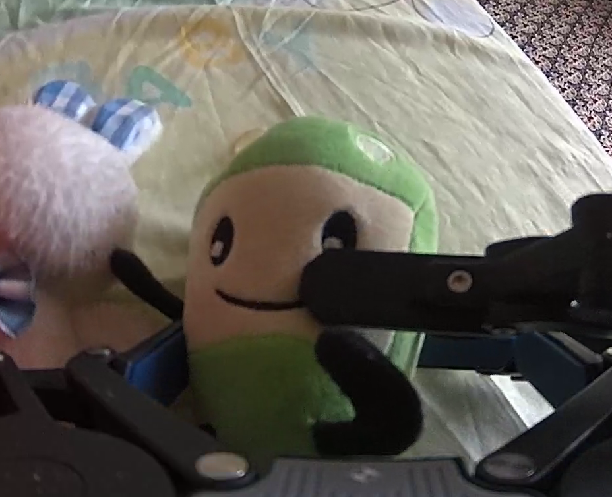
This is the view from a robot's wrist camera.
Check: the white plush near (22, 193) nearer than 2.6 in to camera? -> No
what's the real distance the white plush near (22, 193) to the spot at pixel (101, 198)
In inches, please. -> 1.0
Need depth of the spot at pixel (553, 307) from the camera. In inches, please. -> 3.3
